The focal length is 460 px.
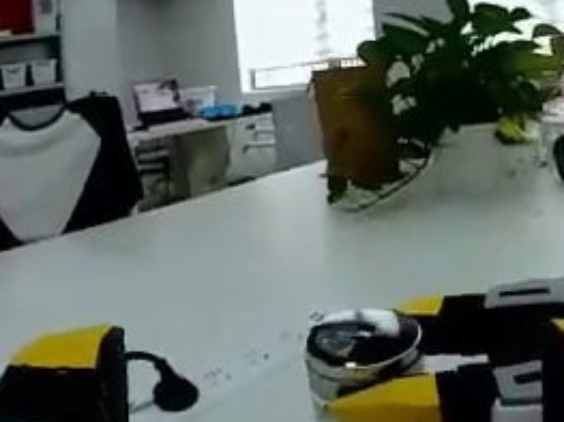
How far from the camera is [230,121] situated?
3.006 meters

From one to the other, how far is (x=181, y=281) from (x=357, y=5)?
2.808 m

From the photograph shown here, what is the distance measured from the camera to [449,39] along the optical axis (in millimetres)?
728

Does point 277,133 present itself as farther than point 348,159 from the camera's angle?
Yes

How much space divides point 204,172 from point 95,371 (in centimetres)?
347.2

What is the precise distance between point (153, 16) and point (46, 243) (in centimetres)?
485.4

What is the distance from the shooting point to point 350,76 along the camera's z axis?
908 mm

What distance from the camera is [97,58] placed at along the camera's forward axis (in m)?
4.450

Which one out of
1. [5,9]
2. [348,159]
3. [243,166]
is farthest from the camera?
[5,9]

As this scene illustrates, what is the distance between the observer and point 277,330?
1.450ft

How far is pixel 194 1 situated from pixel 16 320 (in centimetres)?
469.5

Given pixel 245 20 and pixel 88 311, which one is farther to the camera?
pixel 245 20

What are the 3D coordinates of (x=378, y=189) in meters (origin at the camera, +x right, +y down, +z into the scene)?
(0.190, -0.041, 0.876)

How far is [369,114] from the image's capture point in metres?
0.826

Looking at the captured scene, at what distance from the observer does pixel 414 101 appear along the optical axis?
77.7 centimetres

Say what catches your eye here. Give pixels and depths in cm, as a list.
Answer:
- leafy potted plant (449, 84): 73.0 cm

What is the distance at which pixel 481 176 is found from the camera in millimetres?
738

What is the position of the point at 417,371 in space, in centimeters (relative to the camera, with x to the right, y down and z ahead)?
(5.7, 7.3, 18.4)
